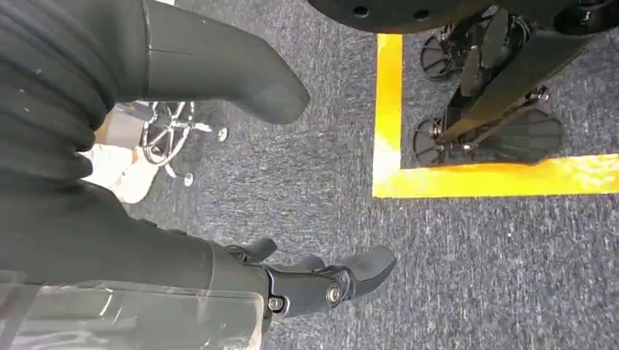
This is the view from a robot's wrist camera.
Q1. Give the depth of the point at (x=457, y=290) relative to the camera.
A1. 21.5 in.

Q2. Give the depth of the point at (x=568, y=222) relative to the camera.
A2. 18.9 in.

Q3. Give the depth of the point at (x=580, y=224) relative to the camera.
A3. 18.6 in.

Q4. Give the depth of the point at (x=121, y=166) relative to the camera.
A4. 43.2 in.

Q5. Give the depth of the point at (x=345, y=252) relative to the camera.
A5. 26.7 in.

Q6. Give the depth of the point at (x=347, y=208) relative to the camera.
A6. 27.3 in.

